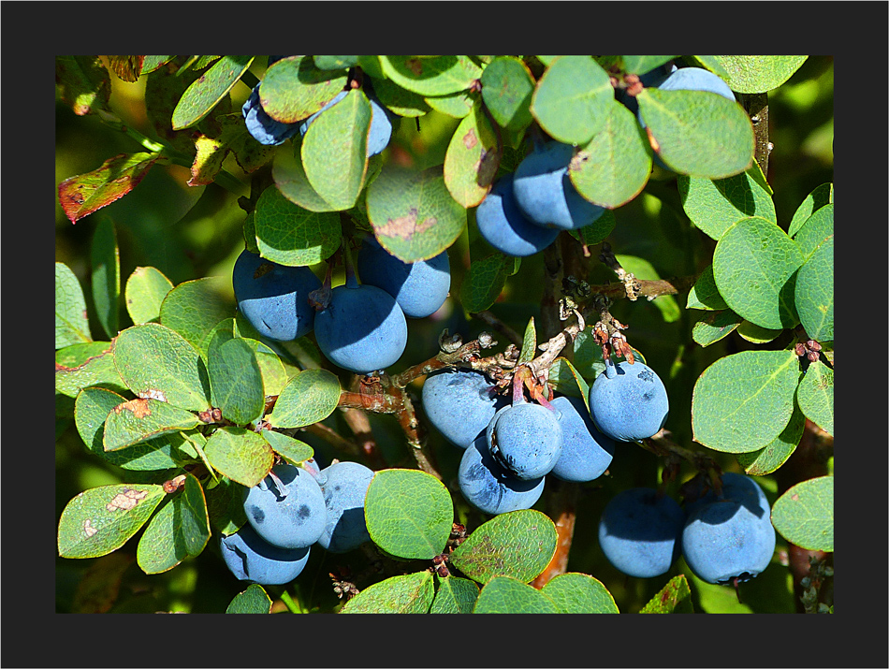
**The oval green leaf at (698, 132) — how long is it? I need it in mm. Leave out the unit.**
12

**To pick up the oval green leaf at (698, 132), how wide is it across? I need it in mm. Leave out the unit.**
8

**I want the one farther from the camera, the blueberry at (729, 532) or the oval green leaf at (698, 132).**
blueberry

**I'm wondering whether the blueberry at (729, 532) is less wide than 20 millimetres.**
Yes

**Give an estimate of the overall length of the green leaf at (106, 276). I need it in mm. Leave out the unit.**
14

